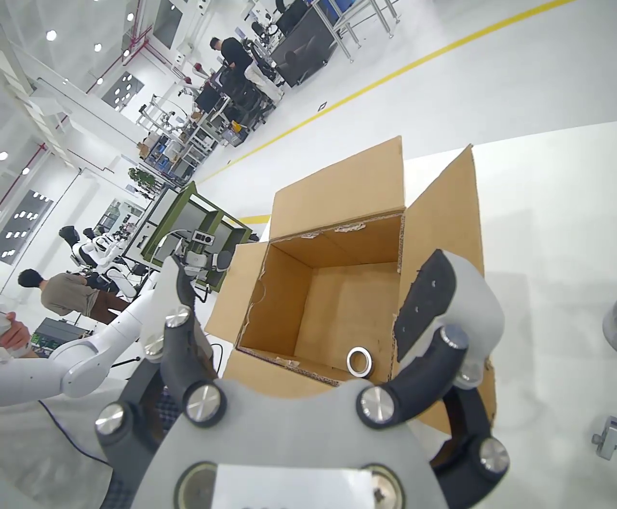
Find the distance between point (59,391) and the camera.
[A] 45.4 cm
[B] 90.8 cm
A
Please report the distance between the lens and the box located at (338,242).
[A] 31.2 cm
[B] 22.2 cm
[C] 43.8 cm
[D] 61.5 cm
C
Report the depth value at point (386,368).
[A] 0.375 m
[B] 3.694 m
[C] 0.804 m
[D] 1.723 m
A
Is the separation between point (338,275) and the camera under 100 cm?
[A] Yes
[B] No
A
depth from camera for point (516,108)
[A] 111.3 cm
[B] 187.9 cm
A
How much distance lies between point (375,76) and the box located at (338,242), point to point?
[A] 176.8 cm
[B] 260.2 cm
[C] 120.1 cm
B
